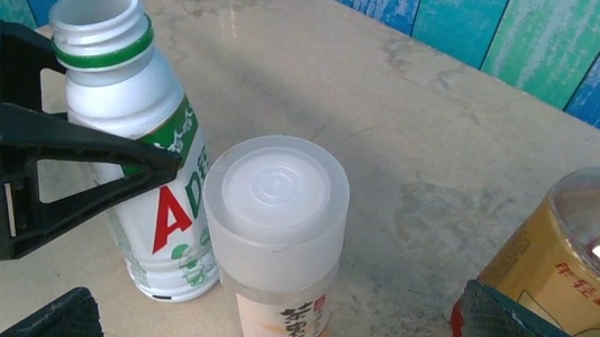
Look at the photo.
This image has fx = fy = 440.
Question: If the aim is to nudge the white bottle @ (124, 91) so it ends up further from the wide translucent whitish cap @ (276, 192), should the gripper contact the white bottle @ (124, 91) on its left or right side from the camera's perspective?
Answer: Right

Question: If y grows downward from the top of the photo, does the white bottle @ (124, 91) have a smaller y than the wide translucent whitish cap @ (276, 192)?
Answer: Yes

Question: Which side of the white bottle @ (124, 91) is the wide translucent whitish cap @ (276, 192) on, right or left?
Answer: Right

Question: Which side of the photo, top or bottom, should a crop start from so that the white bottle @ (124, 91) disappears before the wide translucent whitish cap @ (276, 192)?
Answer: Top

